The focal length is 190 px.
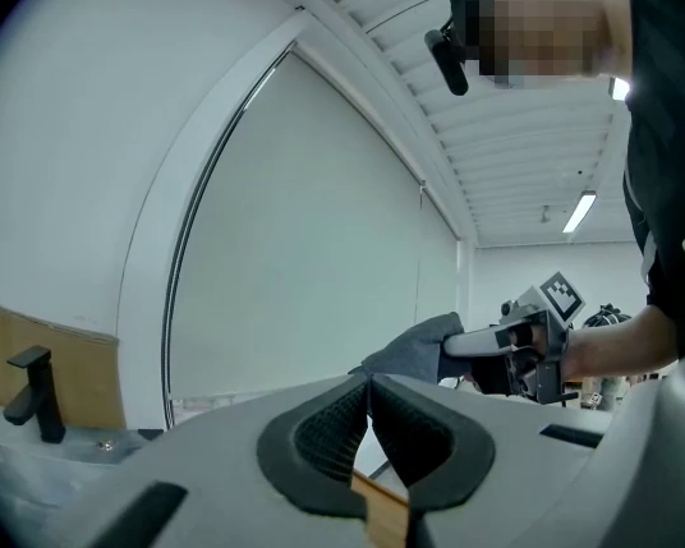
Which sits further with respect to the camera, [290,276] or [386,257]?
[386,257]

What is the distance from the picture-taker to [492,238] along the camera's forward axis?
3.476m

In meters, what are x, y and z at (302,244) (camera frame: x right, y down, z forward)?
(-0.190, -0.138, 0.905)

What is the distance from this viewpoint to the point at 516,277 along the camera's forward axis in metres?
3.018

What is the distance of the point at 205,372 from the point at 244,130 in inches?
38.01

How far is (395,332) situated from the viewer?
1.463 meters

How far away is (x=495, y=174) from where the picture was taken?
6.298ft

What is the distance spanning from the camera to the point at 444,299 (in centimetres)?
247.8

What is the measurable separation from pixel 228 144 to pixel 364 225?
887 mm

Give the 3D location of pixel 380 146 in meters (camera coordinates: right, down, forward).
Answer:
(0.304, -1.115, 1.483)

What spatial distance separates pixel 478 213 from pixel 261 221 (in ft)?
11.837

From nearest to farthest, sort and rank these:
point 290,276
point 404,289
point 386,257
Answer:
point 290,276 < point 386,257 < point 404,289

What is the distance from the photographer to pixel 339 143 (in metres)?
1.113

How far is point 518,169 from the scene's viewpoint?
167.8 cm

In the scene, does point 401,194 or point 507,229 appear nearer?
point 401,194

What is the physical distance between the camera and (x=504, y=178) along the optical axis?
1917 millimetres

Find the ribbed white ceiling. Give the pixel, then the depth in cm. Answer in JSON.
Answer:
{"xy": [520, 147], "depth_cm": 137.8}

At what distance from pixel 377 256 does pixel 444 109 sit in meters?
1.602
